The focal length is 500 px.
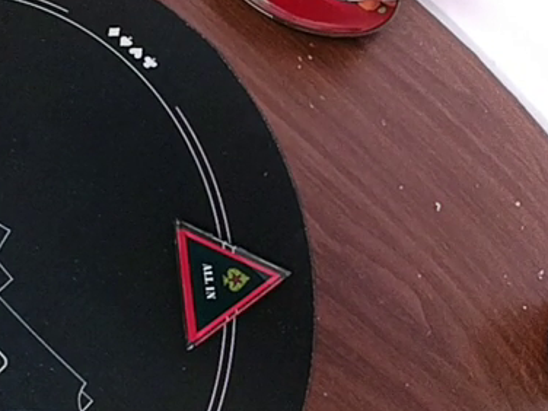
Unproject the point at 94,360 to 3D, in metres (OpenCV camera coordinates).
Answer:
(-0.090, 0.078, 0.229)

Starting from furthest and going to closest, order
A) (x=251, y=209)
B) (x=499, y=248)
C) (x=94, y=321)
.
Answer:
(x=499, y=248)
(x=251, y=209)
(x=94, y=321)

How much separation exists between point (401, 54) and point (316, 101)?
9.8cm

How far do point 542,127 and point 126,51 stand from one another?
36.2cm

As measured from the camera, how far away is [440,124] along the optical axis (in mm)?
361

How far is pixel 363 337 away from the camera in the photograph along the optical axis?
0.936 feet

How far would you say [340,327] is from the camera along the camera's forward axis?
0.925 feet

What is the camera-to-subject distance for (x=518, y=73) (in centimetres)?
41.2

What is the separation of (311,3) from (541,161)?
238 mm

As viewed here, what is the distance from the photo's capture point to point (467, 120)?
37.3cm

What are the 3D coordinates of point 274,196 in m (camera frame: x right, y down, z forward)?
(0.000, -0.006, 0.291)

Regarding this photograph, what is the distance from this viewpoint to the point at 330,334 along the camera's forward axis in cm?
27.9

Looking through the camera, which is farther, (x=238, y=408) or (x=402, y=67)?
(x=402, y=67)

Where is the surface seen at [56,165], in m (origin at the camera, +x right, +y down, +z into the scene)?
(-0.119, -0.023, 0.253)

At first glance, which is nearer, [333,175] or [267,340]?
[267,340]

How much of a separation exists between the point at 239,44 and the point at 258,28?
0.022 metres

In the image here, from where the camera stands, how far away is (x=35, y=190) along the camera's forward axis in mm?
245

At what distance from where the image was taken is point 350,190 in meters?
0.313

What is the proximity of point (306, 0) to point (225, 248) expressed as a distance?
19.9 cm

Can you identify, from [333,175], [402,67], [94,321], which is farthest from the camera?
[402,67]

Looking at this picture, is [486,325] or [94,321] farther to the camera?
[486,325]

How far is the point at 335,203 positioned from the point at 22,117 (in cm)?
19.5

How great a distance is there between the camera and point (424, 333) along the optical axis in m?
0.300
